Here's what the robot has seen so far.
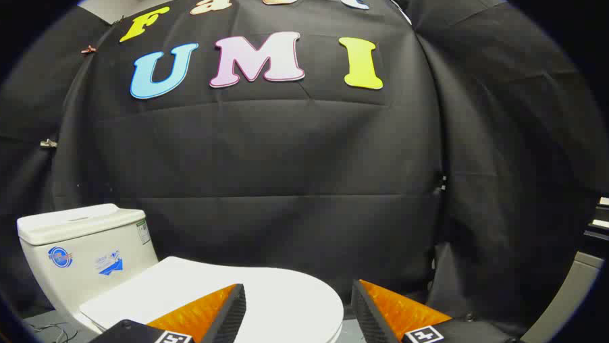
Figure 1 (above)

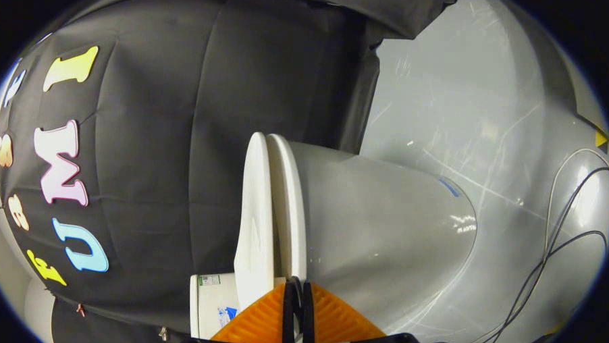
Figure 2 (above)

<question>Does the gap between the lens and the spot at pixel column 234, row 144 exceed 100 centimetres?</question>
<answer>no</answer>
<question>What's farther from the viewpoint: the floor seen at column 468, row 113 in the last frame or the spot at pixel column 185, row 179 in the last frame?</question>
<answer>the spot at pixel column 185, row 179 in the last frame</answer>
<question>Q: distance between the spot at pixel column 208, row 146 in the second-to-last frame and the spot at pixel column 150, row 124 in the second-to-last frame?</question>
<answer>approximately 28.9 centimetres</answer>
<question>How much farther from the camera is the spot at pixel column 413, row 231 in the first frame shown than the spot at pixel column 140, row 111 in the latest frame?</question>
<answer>27.4 centimetres</answer>
